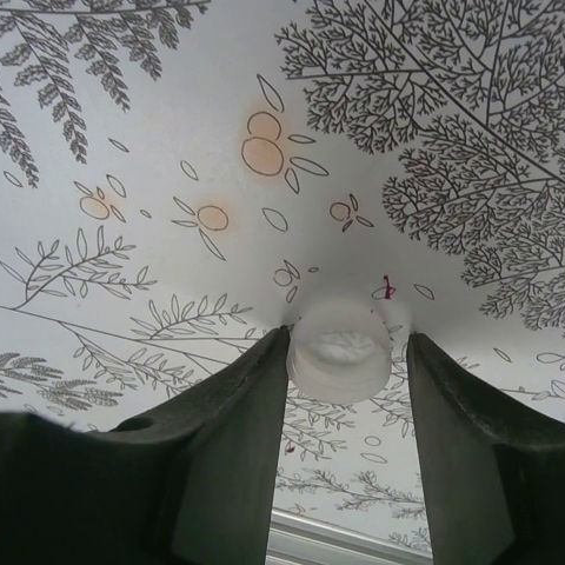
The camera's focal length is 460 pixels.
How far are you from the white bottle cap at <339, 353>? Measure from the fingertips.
0.9 centimetres, roughly.

